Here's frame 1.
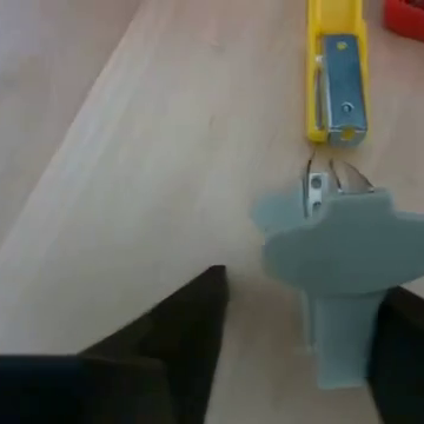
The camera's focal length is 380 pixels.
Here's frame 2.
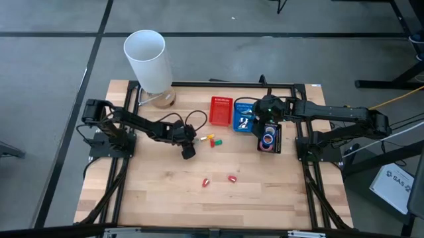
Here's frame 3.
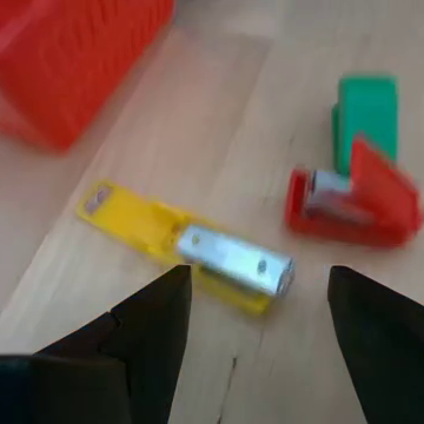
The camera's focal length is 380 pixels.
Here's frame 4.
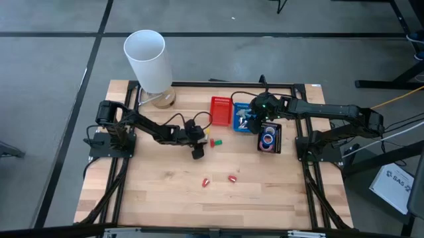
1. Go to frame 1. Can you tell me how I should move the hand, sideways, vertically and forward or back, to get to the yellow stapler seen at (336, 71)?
Right 1.4 cm, up 5.7 cm, forward 1.8 cm
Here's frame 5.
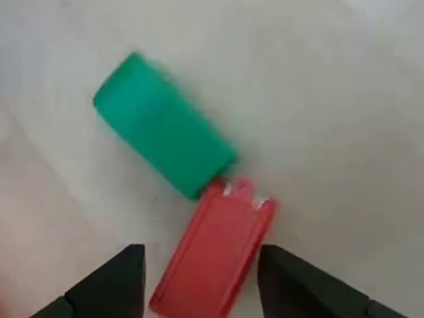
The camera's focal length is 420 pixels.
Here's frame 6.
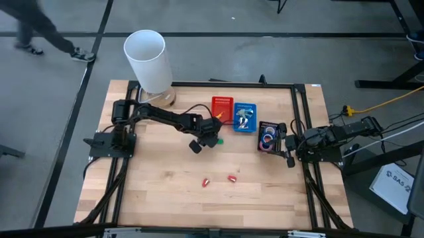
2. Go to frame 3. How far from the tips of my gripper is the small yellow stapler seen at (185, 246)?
2.6 cm
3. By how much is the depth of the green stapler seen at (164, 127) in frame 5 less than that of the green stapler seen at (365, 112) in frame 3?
2.1 cm
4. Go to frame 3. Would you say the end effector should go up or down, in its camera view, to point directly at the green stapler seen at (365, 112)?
Up
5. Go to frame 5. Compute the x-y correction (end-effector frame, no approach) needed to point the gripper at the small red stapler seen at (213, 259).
Right 0.2 cm, up 0.5 cm
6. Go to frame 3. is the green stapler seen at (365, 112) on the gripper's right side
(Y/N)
Y
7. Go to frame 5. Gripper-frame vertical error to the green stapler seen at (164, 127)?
Up 3.4 cm
